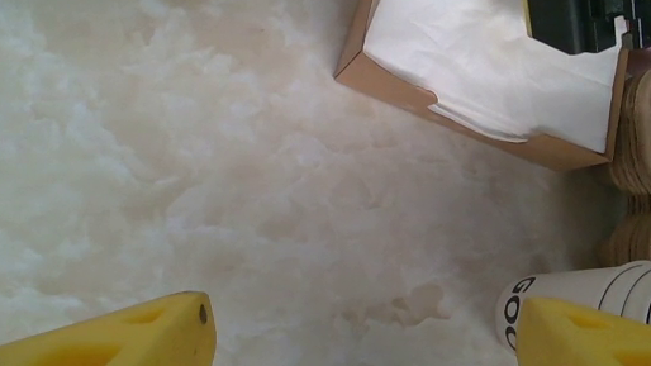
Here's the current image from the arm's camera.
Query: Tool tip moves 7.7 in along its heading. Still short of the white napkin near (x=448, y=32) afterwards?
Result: Yep.
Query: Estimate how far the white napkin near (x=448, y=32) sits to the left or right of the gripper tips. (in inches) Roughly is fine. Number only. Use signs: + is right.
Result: 2
